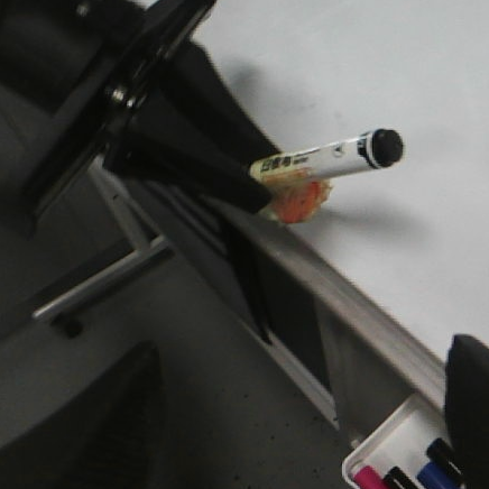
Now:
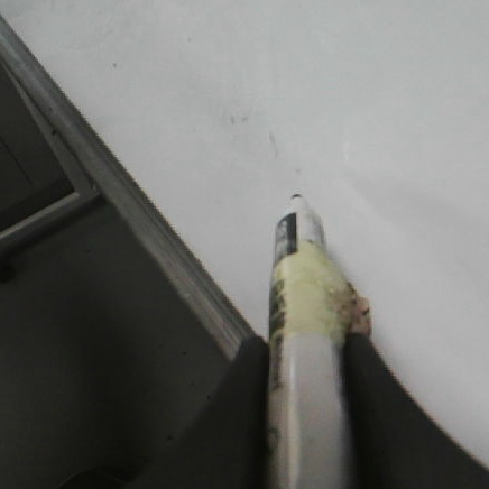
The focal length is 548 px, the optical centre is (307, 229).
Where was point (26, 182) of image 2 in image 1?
[92, 241]
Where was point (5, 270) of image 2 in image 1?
[72, 327]
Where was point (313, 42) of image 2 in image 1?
[367, 32]
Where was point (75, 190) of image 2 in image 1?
[136, 249]
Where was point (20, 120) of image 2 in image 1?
[87, 183]
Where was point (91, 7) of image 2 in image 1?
hidden
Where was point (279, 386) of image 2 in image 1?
moved
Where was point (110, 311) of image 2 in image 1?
[171, 359]
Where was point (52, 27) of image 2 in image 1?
hidden
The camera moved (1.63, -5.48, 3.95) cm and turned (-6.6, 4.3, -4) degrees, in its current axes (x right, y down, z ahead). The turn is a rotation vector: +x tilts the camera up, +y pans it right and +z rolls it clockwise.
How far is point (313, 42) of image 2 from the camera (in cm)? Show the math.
Same point in image 1: (367, 32)
Lens distortion: small
With the camera's turn undone = (367, 32) rotated by (6.6, -4.3, 4) degrees = (344, -38)
Disparity in y = -38 - 42 = -80 px
Pixels from centre = -38 - 229 = -267 px
Depth = (focal length · move down - pixels from centre · move ahead) / disparity = (548 · (-5.48) - (-267) · 3.95) / (-80) = (-3003.04 - (-1054.65)) / (-80) = -1948.39 / (-80) = 24.4 cm
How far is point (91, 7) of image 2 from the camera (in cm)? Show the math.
Same point in image 1: hidden, so can't triangulate
Estimated depth ≈ 33.6 cm
